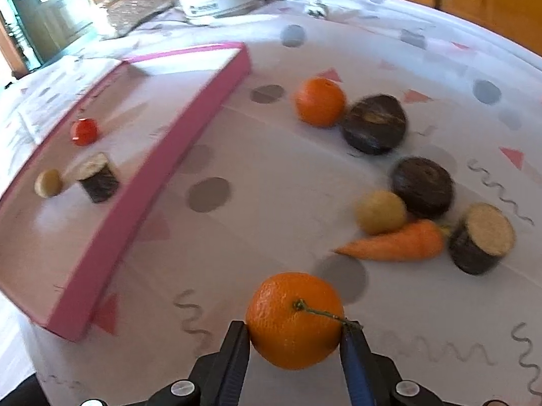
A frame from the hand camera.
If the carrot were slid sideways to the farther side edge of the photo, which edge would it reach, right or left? left
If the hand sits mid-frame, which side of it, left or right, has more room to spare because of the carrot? left
